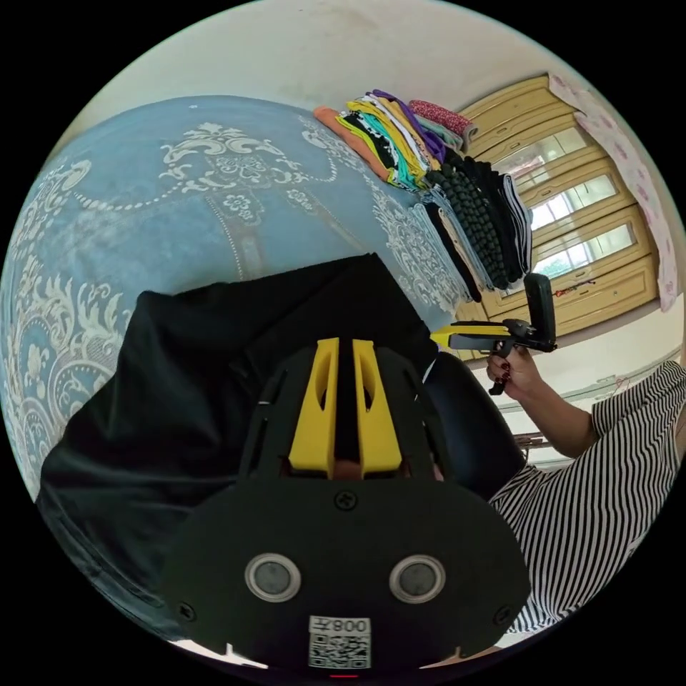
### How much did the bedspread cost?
Can't tell from the photo

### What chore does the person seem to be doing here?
Folding clothes on a bed

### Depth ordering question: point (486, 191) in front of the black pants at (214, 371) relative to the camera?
No.

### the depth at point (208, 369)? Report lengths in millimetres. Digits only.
141

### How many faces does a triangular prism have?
Five faces

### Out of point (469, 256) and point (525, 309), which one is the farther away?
point (525, 309)

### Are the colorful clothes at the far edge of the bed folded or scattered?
Folded

